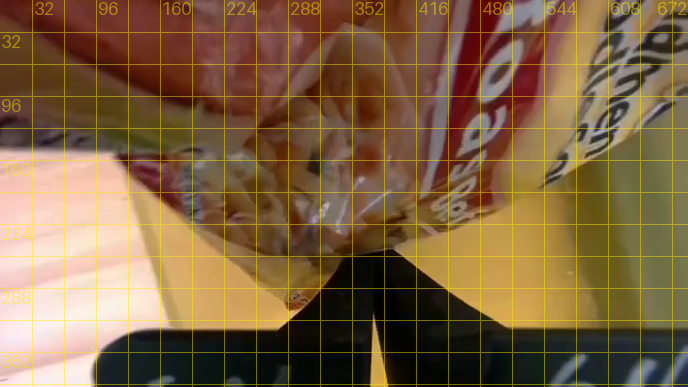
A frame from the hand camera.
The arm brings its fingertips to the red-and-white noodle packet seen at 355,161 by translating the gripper 8 mm left, 38 mm up and 29 mm back.
